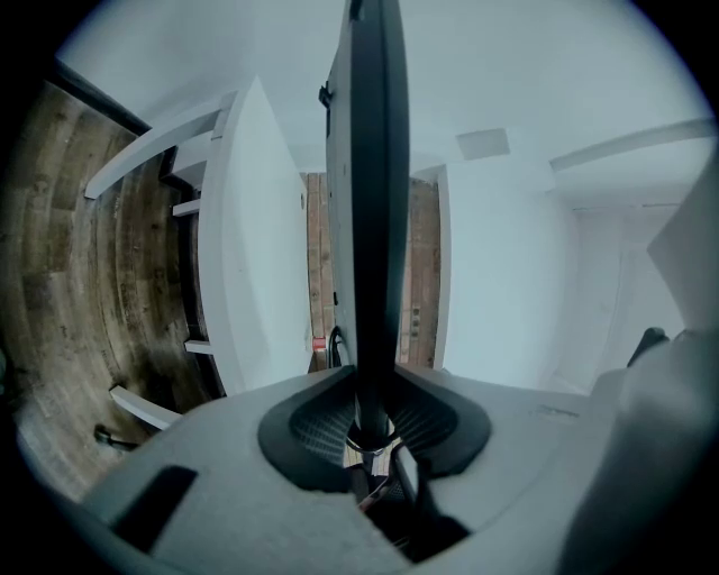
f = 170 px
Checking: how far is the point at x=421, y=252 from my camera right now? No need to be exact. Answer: I'd say 90 cm.
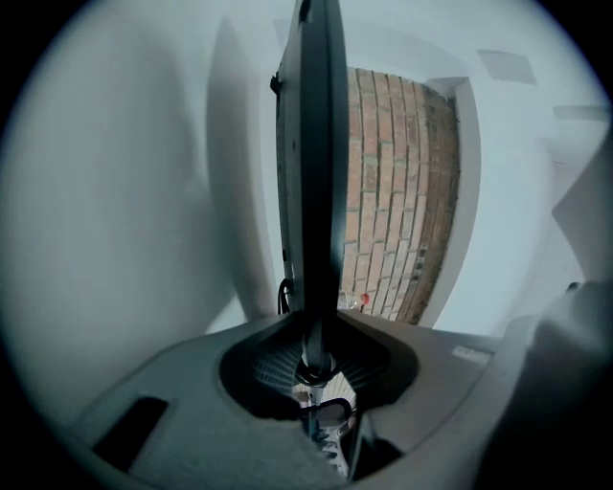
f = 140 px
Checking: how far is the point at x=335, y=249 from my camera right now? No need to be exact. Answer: I'd say 6 cm.
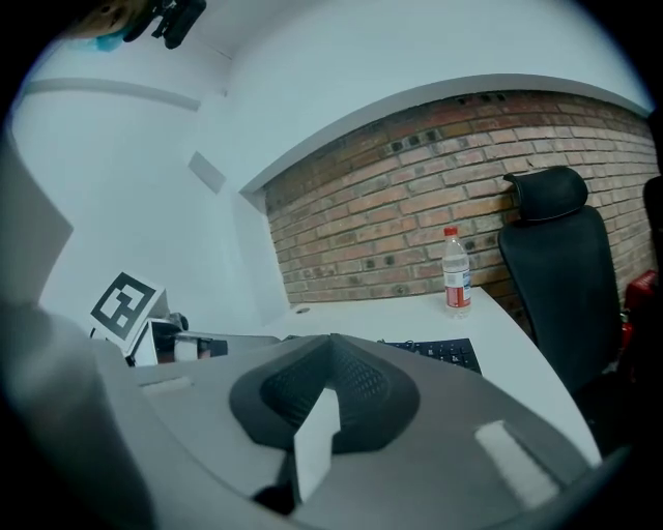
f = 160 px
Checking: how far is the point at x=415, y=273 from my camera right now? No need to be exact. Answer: I'd say 55 cm.
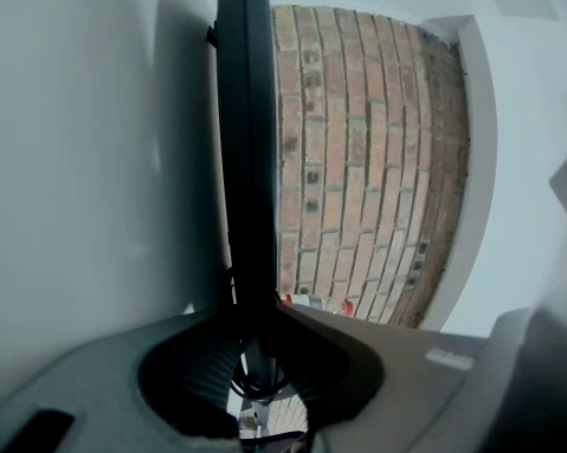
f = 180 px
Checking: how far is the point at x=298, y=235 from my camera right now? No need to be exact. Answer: I'd say 54 cm.
